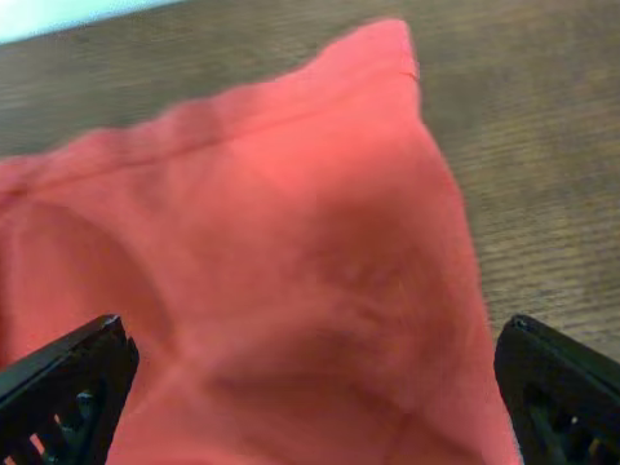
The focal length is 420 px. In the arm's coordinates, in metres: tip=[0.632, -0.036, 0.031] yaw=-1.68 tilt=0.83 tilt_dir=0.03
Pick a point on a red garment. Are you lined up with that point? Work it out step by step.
Red garment: at (248, 221)
Going straight down, the gripper lands at: (327, 389)
Error right in the image ≈ -0.025 m
Error up in the image ≈ 0.053 m
Image right, in the arm's axes = (cos(yaw), sin(yaw)) = (cos(-1.68), sin(-1.68)) = (-0.109, -0.994)
Image up, in the arm's axes = (-sin(yaw), cos(yaw)) = (0.994, -0.109)
Move = error right × image right + error up × image up = -0.025 × (-0.109, -0.994) + 0.053 × (0.994, -0.109) = (0.055, 0.019) m
Target = tip + move = (0.632, -0.036) + (0.055, 0.019) = (0.687, -0.017) m
Length of the move = √(0.055² + 0.019²) = 0.058 m
Lined up (within 0.02 m)? 0.058 ≥ 0.02, so no
